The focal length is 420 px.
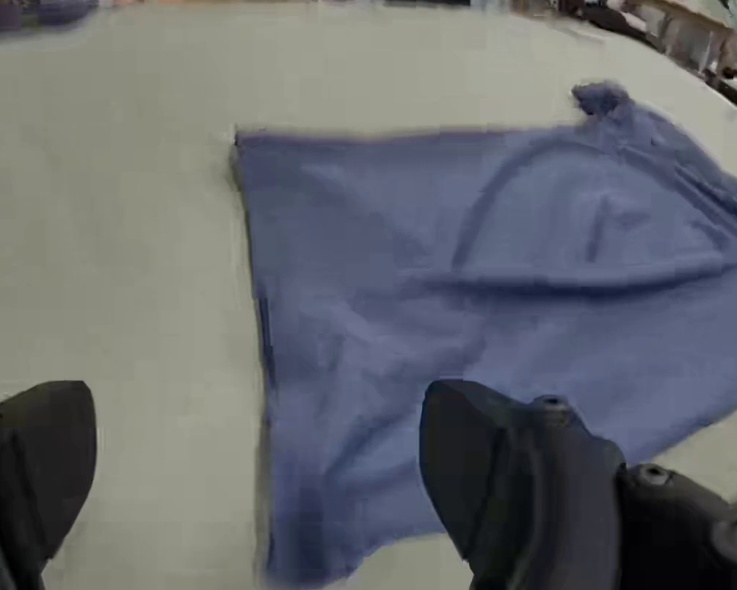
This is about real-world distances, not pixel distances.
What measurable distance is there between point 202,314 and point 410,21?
0.81 meters

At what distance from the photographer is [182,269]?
10.08 inches

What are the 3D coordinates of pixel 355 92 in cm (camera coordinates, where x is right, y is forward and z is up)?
(-0.7, 46.6, 24.1)

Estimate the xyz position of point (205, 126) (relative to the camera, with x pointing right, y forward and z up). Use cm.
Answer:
(-16.1, 37.1, 16.8)

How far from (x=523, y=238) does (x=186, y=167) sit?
0.936 ft

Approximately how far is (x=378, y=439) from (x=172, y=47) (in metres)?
0.64

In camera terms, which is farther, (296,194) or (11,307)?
(296,194)

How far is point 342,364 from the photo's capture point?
229 mm

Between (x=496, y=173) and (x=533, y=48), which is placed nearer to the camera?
(x=496, y=173)

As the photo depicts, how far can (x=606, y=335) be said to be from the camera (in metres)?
0.27

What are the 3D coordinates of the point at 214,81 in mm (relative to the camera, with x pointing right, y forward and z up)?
(-184, 444, 263)

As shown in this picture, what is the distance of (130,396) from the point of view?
19.7 cm

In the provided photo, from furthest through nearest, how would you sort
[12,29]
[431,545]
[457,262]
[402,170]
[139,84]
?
[12,29] → [139,84] → [402,170] → [457,262] → [431,545]

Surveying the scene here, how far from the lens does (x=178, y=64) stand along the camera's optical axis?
1.557ft

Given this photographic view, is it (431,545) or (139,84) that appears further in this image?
(139,84)

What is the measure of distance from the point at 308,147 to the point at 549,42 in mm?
783

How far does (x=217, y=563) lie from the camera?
0.16 meters

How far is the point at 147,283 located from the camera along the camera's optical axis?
0.24 meters

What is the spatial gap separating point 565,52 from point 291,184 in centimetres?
77.8

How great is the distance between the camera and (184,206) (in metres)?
0.29

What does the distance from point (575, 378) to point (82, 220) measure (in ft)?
1.19

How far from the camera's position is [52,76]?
42.0cm

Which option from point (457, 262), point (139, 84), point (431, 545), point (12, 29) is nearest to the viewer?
point (431, 545)
